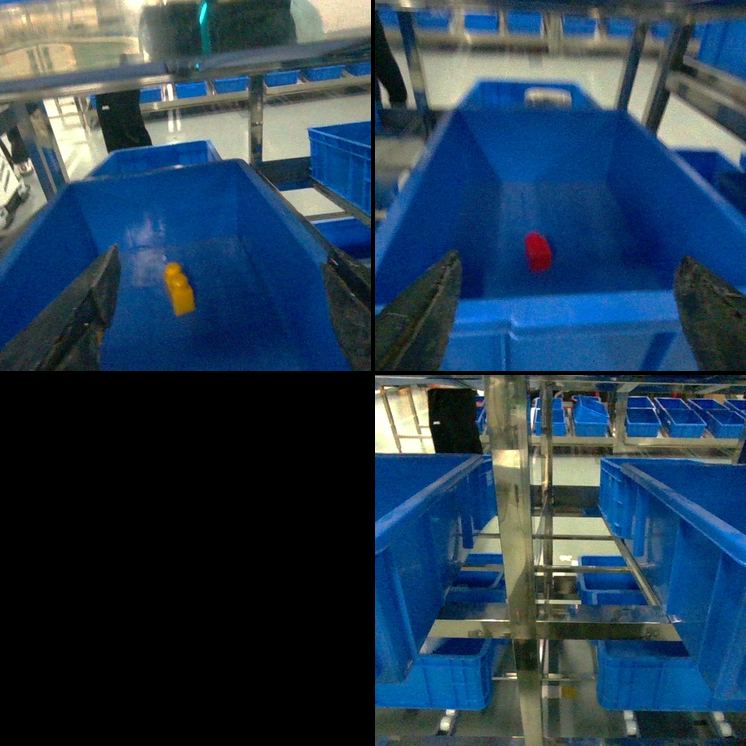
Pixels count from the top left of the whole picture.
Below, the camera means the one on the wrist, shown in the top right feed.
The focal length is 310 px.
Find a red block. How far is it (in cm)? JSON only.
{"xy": [537, 252], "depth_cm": 45.0}
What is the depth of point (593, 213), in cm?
59.4
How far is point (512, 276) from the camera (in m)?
0.457
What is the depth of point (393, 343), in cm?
6.3
